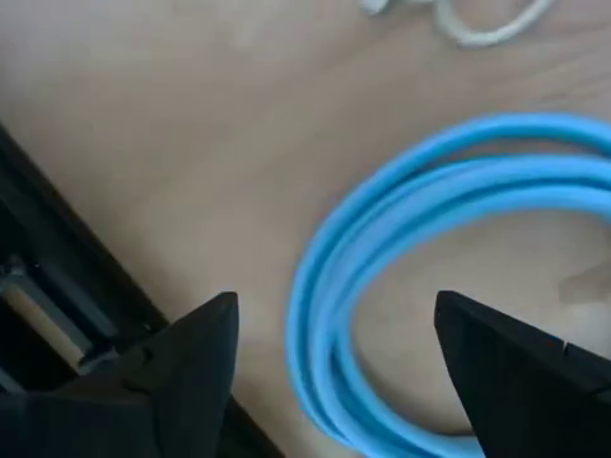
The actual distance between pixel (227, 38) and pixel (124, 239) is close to 0.08 meters.
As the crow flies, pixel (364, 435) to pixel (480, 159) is 0.11 meters.
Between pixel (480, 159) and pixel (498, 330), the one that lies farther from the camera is pixel (480, 159).
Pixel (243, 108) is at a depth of 0.13 meters.
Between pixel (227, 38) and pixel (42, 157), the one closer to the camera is pixel (227, 38).
